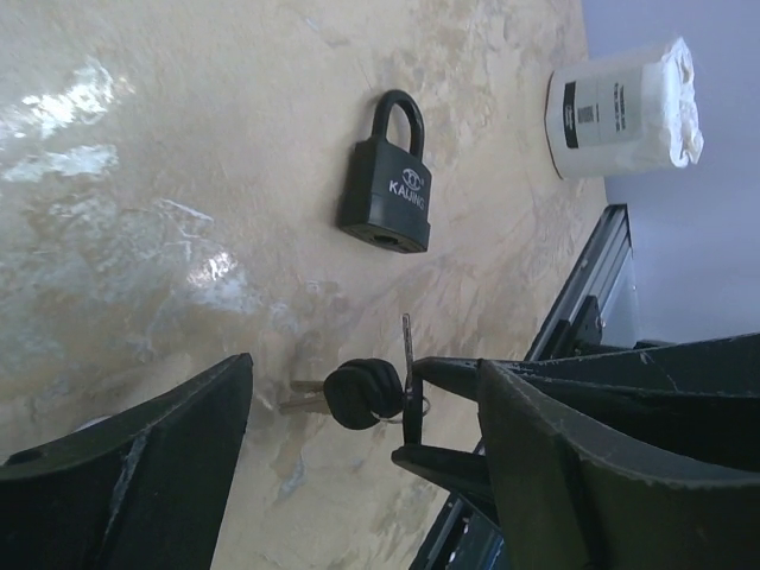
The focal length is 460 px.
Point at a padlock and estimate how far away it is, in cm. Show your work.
Position in the image: (386, 196)
Opposite edges: (380, 247), (399, 90)
Size in the image = sqrt((399 - 380)**2 + (247 - 90)**2) = 158 px
Physical size ~ 8.9 cm
Distance = focal length * physical size / size in the image = 460 * 8.9 / 158 = 25.9 cm
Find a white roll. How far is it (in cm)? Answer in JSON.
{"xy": [624, 107], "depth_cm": 40.3}
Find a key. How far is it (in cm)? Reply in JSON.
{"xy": [362, 394], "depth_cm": 18.3}
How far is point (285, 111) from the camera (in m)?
0.22
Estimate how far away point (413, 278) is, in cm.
30.3
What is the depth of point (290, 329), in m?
0.23
